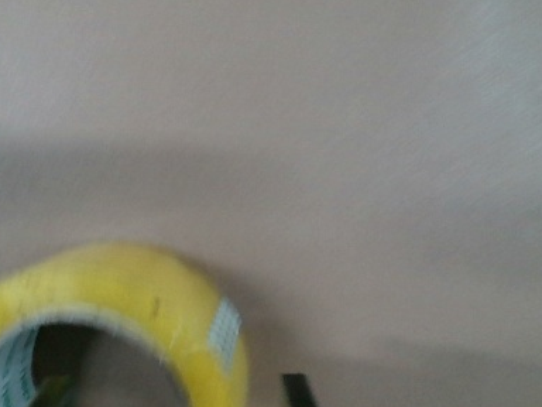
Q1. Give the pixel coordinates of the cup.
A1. Can't see any cup.

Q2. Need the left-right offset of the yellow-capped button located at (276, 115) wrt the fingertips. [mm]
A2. Not in this picture.

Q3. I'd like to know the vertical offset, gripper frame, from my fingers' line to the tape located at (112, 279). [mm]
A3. 34 millimeters up.

